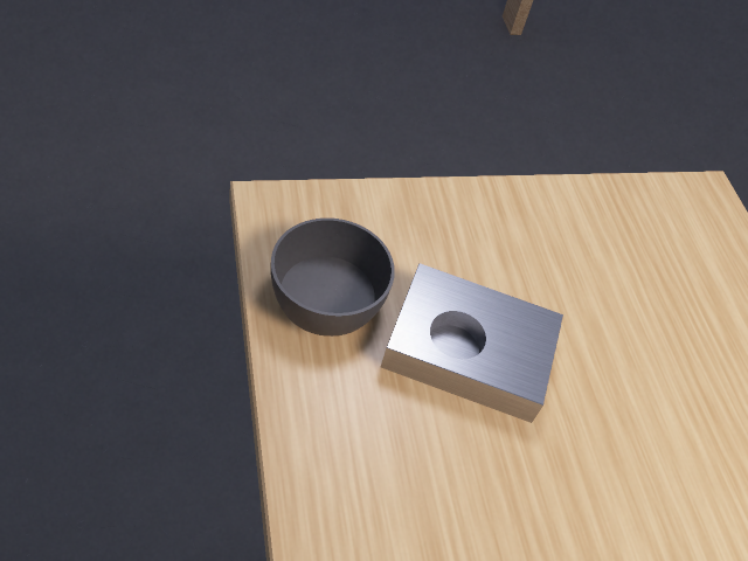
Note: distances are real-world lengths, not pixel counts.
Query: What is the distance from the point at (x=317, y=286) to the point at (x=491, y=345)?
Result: 150 millimetres.
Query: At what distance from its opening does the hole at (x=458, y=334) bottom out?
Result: 20 millimetres.
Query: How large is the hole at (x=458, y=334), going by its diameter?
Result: 45 millimetres.
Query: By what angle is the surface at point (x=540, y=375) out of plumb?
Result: 90 degrees.
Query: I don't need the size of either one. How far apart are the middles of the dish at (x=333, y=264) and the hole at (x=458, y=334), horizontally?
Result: 110 millimetres.
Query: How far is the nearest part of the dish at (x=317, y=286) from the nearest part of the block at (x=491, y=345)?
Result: 13 millimetres.
